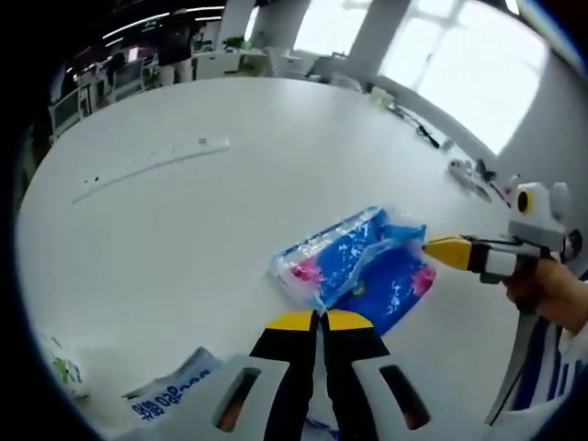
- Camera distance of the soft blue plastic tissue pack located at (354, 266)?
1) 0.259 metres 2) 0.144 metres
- 2
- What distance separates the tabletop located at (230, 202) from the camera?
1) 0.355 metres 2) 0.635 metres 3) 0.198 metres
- 3
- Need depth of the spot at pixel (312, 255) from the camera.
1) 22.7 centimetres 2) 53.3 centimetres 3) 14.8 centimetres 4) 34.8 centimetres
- 3
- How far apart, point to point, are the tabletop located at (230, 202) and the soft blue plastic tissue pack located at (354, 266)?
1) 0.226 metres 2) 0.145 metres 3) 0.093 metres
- 2
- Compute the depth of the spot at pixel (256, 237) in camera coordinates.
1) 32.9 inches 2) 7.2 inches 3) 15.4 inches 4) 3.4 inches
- 2
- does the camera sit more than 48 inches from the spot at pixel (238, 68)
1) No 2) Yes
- 2
